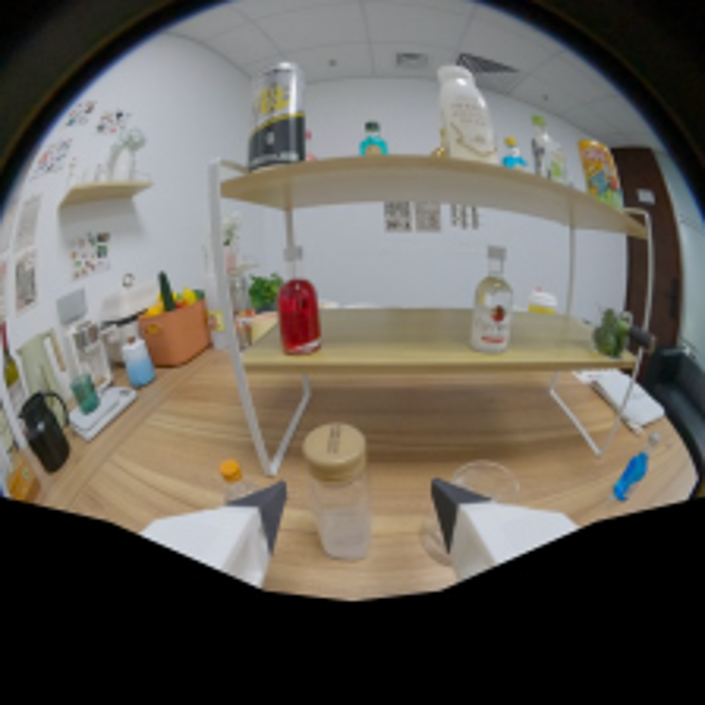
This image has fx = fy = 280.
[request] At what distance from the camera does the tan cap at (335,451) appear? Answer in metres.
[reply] 0.157 m
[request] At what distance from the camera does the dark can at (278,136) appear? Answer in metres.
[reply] 0.171 m
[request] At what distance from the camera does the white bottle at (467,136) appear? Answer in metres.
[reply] 0.167 m
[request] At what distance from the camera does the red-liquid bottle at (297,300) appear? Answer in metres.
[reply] 0.237 m
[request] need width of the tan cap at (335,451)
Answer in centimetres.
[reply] 3.6 cm
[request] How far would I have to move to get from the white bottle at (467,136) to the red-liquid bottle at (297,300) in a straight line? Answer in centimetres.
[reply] 22.1 cm
